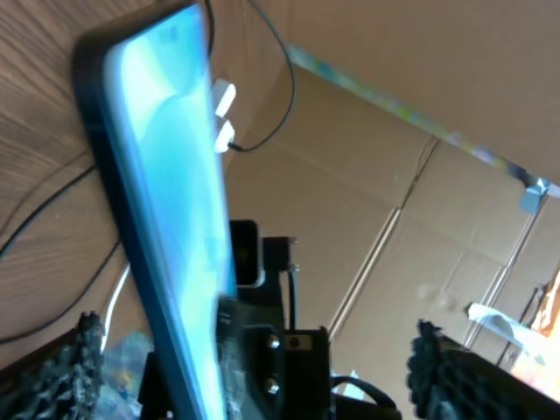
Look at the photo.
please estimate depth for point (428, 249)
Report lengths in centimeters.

Measured from the camera, point (428, 249) is 98.4 cm away.

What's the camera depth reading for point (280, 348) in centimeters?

From where the picture was taken, point (280, 348) is about 18.5 cm away.

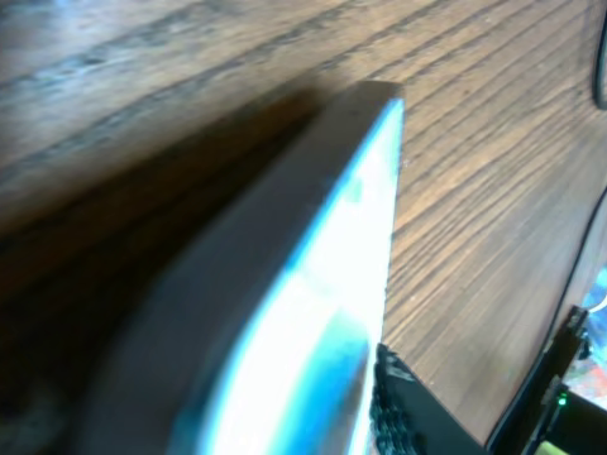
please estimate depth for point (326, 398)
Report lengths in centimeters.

Measured from the camera, point (326, 398) is 8.2 cm away.

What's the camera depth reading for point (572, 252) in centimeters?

From where the picture was taken, point (572, 252) is about 36.8 cm away.

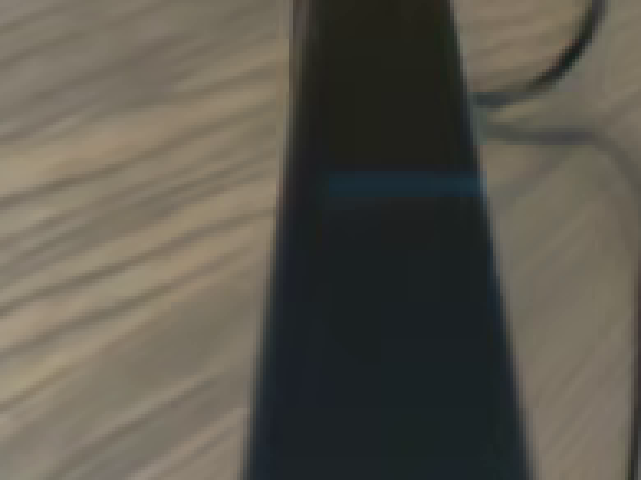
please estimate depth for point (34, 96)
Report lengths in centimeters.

Measured from the camera, point (34, 96) is 23.0 cm away.

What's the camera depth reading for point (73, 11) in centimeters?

From where the picture was taken, point (73, 11) is about 23.5 cm away.

